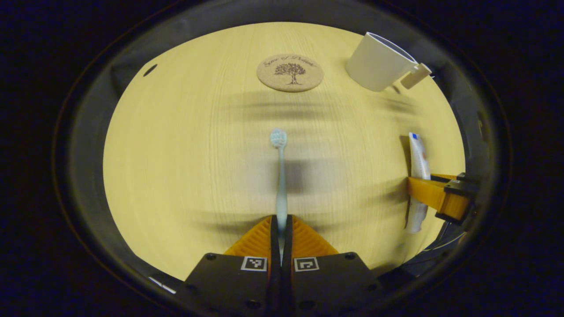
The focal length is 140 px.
What is the distance between the camera and the spot at pixel (225,64), in cm? No need to be exact.
16 centimetres.
What depth would a depth sensor at the camera report for the light wooden table near (189,145), in cm? No need to be exact.
15 centimetres.
What's the distance to the pale blue toothbrush near (282,200) from the camera position, in cm? No need to be exact.
14 centimetres.
